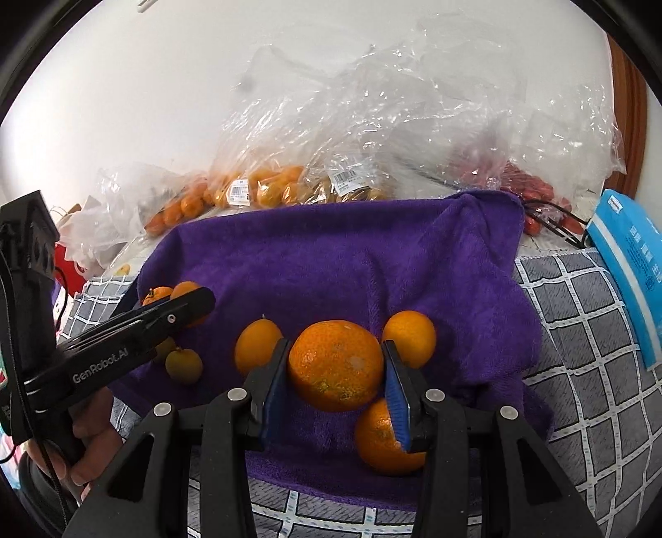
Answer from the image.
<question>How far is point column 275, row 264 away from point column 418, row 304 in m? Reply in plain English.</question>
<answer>Straight-line distance, point column 275, row 264 to point column 418, row 304: 0.133 meters.</answer>
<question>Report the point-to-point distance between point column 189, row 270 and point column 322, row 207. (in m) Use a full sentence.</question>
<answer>The straight-line distance between point column 189, row 270 and point column 322, row 207 is 0.167 meters.</answer>
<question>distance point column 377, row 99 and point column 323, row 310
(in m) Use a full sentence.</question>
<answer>The vector from point column 377, row 99 to point column 323, row 310 has a length of 0.210 meters.</answer>
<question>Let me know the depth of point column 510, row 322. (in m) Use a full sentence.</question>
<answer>From where the picture was taken, point column 510, row 322 is about 0.105 meters away.</answer>
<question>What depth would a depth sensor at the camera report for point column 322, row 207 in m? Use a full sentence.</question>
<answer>The distance between the lens and point column 322, row 207 is 0.226 meters.</answer>
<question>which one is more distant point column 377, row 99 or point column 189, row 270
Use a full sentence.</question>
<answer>Of point column 377, row 99 and point column 189, row 270, the camera is farther from point column 189, row 270.</answer>
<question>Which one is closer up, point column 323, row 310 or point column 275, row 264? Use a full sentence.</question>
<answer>Between point column 323, row 310 and point column 275, row 264, the one more in the foreground is point column 323, row 310.</answer>
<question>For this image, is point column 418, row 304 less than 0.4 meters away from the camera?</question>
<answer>yes</answer>
